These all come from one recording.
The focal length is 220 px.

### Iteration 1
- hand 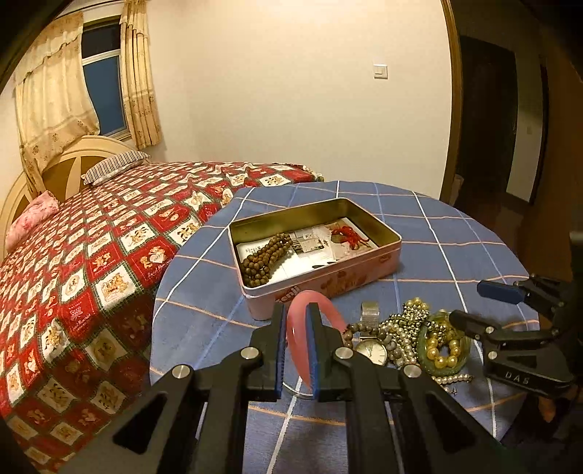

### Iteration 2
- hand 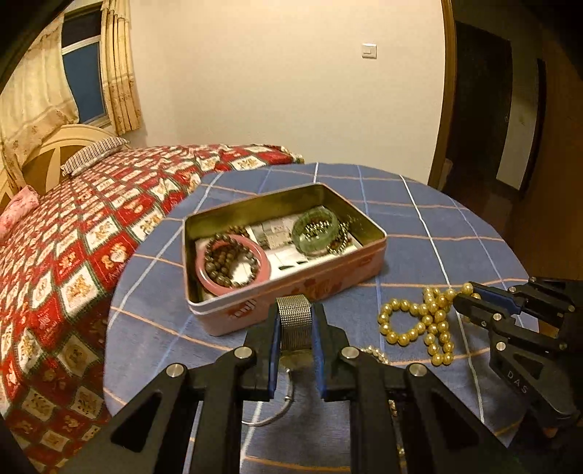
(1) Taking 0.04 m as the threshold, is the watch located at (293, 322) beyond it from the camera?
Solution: Yes.
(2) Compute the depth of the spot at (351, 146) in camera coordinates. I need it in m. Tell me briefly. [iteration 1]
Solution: Somewhere near 1.37 m.
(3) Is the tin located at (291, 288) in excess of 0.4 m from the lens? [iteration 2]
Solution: No.
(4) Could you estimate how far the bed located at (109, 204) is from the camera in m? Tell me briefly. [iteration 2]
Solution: Depth: 0.41 m.
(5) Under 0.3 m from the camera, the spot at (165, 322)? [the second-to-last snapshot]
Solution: Yes.
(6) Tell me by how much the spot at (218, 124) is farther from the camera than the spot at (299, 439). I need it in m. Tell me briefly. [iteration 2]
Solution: About 1.60 m.
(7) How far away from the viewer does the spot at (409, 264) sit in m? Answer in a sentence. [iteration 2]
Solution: The camera is 0.25 m from the spot at (409, 264).
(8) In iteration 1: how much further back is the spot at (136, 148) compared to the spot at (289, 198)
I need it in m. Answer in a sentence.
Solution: The spot at (136, 148) sits 1.13 m further back.
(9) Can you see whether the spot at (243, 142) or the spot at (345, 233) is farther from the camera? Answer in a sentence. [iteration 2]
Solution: The spot at (243, 142) is further.
